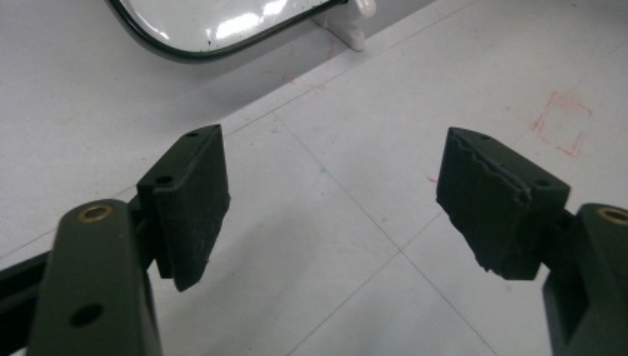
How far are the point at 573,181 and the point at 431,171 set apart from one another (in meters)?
0.08

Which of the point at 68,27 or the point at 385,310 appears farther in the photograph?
the point at 68,27

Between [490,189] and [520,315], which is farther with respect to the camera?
[520,315]

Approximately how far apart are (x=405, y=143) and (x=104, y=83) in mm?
159

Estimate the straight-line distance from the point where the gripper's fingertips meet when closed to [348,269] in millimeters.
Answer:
49

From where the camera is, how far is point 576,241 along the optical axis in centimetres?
6.7

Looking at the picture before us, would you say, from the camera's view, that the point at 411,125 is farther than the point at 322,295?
Yes

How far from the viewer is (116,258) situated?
6.0cm

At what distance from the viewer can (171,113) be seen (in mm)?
160

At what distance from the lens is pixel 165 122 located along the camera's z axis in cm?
15.7

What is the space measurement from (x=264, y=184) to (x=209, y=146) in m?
0.05

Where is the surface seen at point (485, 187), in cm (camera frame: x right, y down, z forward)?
(4.5, 0.2, 8.4)

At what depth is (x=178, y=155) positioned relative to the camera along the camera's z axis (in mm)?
86

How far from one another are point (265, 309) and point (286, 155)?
0.229 ft

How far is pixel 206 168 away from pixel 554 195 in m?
0.09

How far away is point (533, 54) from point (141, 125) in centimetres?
24.7

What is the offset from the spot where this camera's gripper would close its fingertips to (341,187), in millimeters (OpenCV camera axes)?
(8, 9, 42)

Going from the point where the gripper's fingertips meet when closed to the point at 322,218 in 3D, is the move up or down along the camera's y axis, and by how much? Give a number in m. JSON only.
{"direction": "down", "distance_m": 0.022}

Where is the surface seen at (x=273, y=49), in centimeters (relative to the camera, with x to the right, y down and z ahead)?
(-2.4, -7.6, 19.0)

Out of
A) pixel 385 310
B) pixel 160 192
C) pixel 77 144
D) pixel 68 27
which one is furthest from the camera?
pixel 68 27

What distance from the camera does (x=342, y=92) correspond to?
0.18 m

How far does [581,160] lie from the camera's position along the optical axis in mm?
175

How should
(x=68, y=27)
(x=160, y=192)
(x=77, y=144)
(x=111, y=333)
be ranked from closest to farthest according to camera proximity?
(x=111, y=333)
(x=160, y=192)
(x=77, y=144)
(x=68, y=27)

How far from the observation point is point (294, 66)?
185 millimetres

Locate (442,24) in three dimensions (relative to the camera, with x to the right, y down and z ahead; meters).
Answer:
(0.088, -0.106, 0.220)

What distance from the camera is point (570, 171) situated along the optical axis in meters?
0.17

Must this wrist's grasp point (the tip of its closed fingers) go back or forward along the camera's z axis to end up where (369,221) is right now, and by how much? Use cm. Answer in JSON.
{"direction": "forward", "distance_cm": 3.5}
